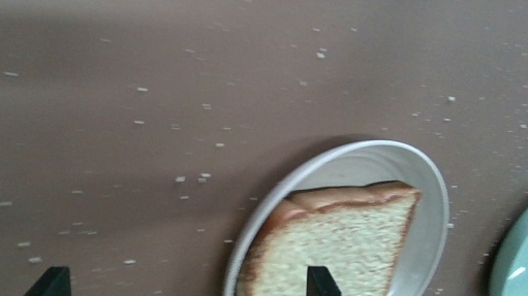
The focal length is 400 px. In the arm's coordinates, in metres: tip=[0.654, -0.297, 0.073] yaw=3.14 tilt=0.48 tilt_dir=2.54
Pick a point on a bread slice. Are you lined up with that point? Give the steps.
Bread slice: at (348, 230)
Spot straight below the gripper: (141, 186)
Offset right in the picture ~ 0.137 m
Offset up in the picture ~ -0.055 m
Picture right, in the arm's axes = (cos(yaw), sin(yaw)) = (cos(3.14), sin(3.14)) = (-1.000, 0.002)
Picture up, in the arm's axes = (-sin(yaw), cos(yaw)) = (-0.002, -1.000)
Move = offset right * picture right + offset up * picture up = 0.137 * (-1.000, 0.002) + (-0.055) * (-0.002, -1.000) = (-0.137, 0.055) m
New position = tip + move = (0.654, -0.297) + (-0.137, 0.055) = (0.517, -0.242) m
Distance to move = sqrt((-0.137)**2 + 0.055**2) = 0.148 m
Lined up (within 0.02 m)? 0.148 >= 0.02, so no
